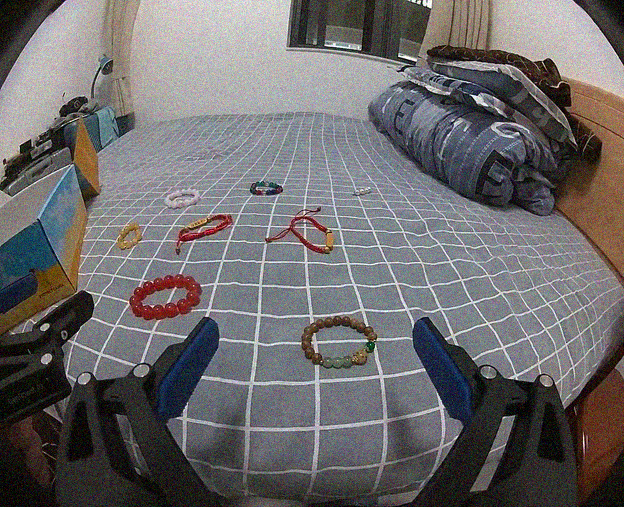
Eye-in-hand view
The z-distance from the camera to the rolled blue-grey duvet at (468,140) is 47 centimeters.
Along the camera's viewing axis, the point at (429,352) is 9 centimeters out.
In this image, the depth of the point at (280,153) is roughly 71 centimeters.
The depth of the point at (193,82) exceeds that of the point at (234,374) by 77 centimeters.
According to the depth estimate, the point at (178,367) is 7 centimeters from the camera.
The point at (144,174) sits 53 centimeters from the camera.
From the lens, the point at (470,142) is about 46 centimeters away.
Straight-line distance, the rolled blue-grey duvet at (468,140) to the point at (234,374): 65 centimeters.
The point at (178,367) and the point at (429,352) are 10 centimeters apart.
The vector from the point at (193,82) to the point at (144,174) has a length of 84 centimeters.
